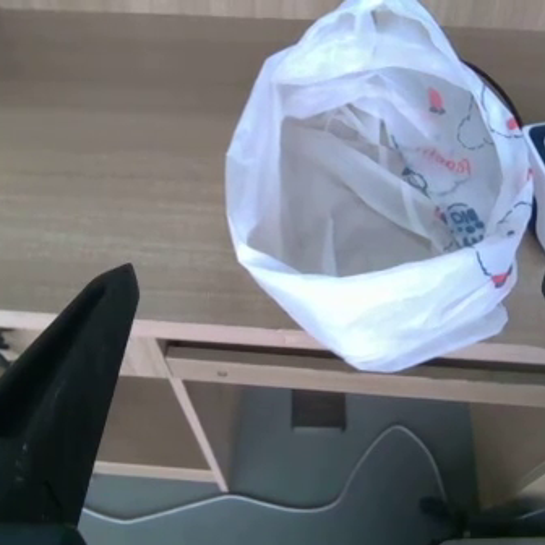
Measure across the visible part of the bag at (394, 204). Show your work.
Real size ≈ 29.2 cm
Opposite edges: (265, 61), (503, 324)
Size in the image = √((503 - 265)² + (324 - 61)²) = 355 px
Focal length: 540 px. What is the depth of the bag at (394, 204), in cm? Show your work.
Distance = focal length × real size / size in the image = 540 × 29.2 / 355 = 44.4 cm
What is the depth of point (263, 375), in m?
0.522
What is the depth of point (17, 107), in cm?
56.8
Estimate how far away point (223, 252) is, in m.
0.461
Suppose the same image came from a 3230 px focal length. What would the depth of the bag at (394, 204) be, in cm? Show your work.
Distance = focal length × real size / size in the image = 3230 × 29.2 / 355 = 265.7 cm
